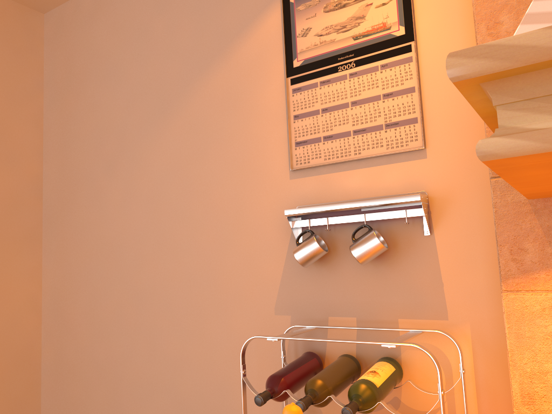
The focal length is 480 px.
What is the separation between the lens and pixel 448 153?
1242 mm

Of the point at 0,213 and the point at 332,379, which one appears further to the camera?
the point at 0,213

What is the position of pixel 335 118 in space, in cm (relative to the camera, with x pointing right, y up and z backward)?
(18, 26, -143)

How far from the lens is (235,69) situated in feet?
5.42

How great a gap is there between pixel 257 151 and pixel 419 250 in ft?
2.02

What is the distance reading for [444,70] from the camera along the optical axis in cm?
126

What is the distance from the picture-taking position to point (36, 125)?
2249 mm

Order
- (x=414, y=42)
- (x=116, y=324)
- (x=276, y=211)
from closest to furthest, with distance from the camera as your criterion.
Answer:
(x=414, y=42) < (x=276, y=211) < (x=116, y=324)

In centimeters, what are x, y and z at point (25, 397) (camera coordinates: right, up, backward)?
(-109, -83, -207)

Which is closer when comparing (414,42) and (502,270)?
(502,270)

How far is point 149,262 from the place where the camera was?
1.82 metres

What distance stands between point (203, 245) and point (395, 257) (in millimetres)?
692

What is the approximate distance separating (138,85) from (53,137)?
0.60m

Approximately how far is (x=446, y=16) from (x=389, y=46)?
0.16 metres

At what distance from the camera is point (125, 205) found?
192 centimetres

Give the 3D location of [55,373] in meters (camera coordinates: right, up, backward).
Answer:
(-0.96, -0.73, -2.09)

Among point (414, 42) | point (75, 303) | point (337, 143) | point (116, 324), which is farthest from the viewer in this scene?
point (75, 303)

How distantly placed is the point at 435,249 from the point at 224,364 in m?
0.80

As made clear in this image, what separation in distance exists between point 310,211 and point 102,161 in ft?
3.51

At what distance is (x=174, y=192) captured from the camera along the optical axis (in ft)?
5.81

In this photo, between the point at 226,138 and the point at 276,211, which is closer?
the point at 276,211

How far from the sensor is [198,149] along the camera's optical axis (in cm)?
172

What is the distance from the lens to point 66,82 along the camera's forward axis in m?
2.20
